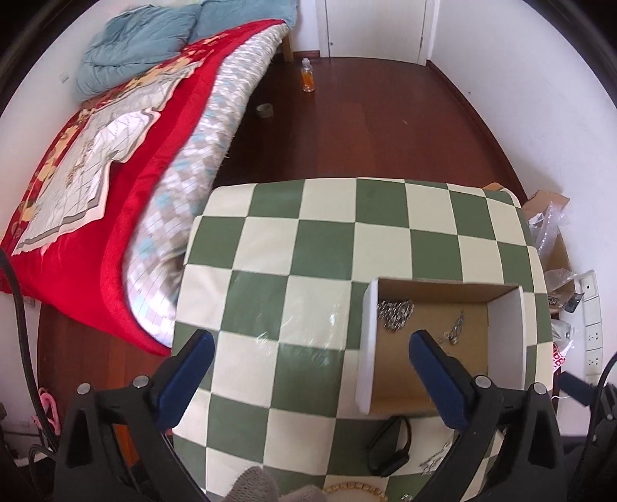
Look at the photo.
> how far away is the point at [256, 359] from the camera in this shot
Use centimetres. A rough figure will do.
Roughly 24 cm from the viewpoint.
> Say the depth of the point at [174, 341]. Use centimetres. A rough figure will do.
25 cm from the camera.
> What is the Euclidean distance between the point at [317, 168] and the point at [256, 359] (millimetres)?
Around 804 mm, point to point.
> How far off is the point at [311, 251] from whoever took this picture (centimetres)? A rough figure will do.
Looks like 28 cm.
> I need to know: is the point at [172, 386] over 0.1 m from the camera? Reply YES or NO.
NO
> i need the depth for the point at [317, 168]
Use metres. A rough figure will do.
Around 0.88 m.
